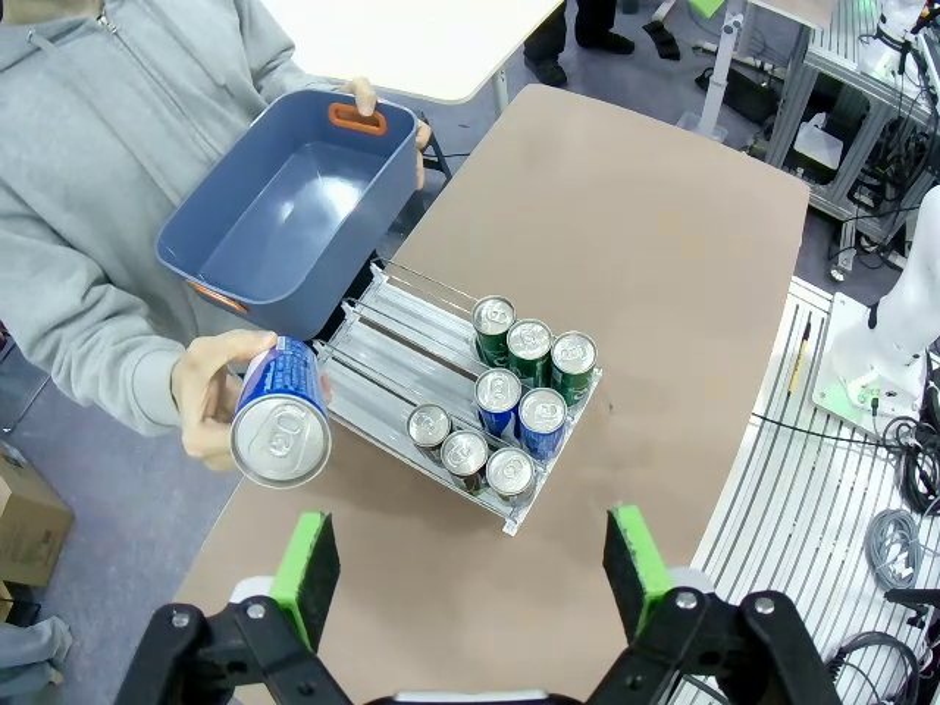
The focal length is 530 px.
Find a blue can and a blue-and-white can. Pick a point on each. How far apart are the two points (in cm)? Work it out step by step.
Blue can: at (497, 392), depth ≈ 57.4 cm
Blue-and-white can: at (282, 441), depth ≈ 25.7 cm
Difference in the image plane ≈ 12.4 cm
Depth difference = 57.4 - 25.7 = 31.7 cm
Distance = √(difference in the image plane² + depth difference²) = √(12.4² + 31.7²) = 34.0 cm
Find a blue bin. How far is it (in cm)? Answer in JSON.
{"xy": [272, 238], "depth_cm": 60.0}
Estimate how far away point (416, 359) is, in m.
0.75
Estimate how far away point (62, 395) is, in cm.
189.4
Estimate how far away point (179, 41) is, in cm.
47.5
